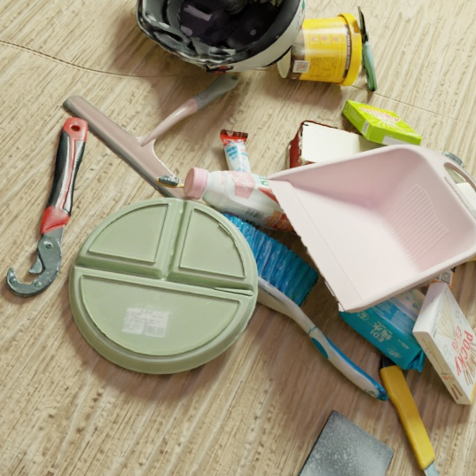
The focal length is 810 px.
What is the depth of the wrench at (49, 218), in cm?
103.9
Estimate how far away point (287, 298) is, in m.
1.040
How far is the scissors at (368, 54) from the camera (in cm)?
133.1
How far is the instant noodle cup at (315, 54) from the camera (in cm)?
131.9
